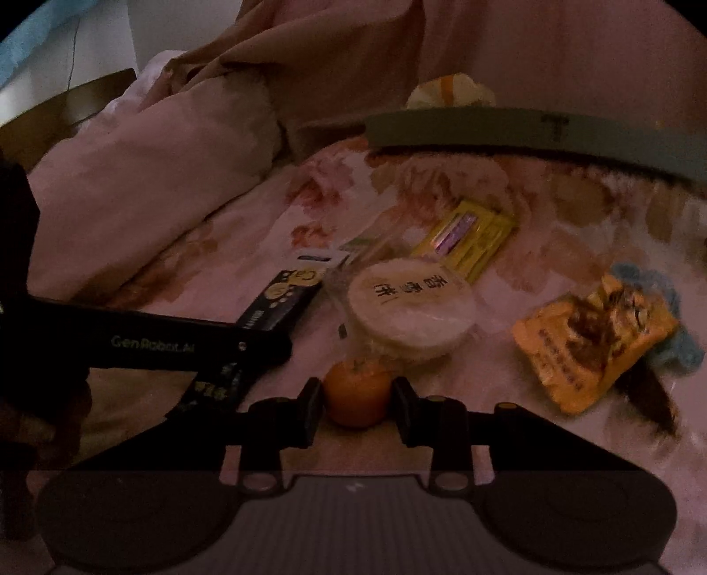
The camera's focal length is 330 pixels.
Camera distance of the yellow packet @ column 468, row 239?
9.2 inches.

Can you tell if the orange nut bag @ column 591, row 341 is more than 9.8 inches away from the camera?
No.

Please give distance of the small green-and-white packet @ column 360, row 246 from the surface at column 406, row 141.
4.9 inches.

Estimate the camera's range to the small green-and-white packet @ column 360, row 246.
9.5 inches.

Which is nearest the camera out of the floral bed @ column 274, row 247 and the grey-green tray @ column 530, row 136?
The grey-green tray.

Tell me which of the tangerine @ column 356, row 394 and the pale orange-striped bag @ column 450, row 90 is more distant from the lens.
The pale orange-striped bag.

Based on this photo, what's the distance between the grey-green tray @ column 530, row 136 and the pale orange-striped bag @ column 450, row 90?
3.2 inches.

Tell me the distance from the camera to the surface at column 344, row 236.
12.0 inches.

